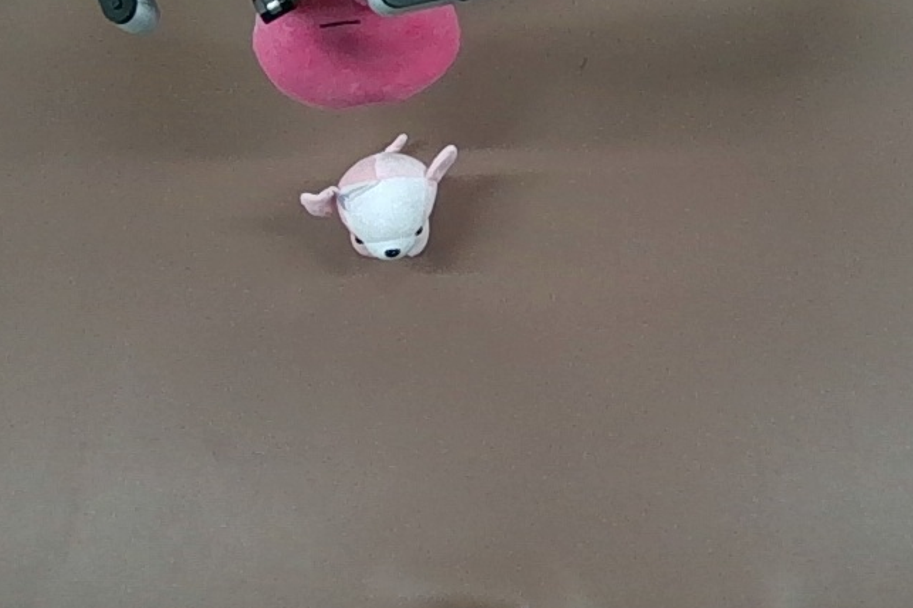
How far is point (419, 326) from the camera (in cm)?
108.0
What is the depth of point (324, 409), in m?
1.051
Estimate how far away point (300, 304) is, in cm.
109.5
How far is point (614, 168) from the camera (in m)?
1.143
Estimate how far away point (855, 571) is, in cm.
97.9
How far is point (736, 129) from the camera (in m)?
1.160
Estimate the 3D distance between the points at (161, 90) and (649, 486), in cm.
76.3
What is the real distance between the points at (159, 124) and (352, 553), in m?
0.569
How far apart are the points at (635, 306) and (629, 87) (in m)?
0.282
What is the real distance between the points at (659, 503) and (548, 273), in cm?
27.9
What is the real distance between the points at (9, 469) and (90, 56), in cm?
51.6
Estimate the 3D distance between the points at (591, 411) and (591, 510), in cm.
10.5
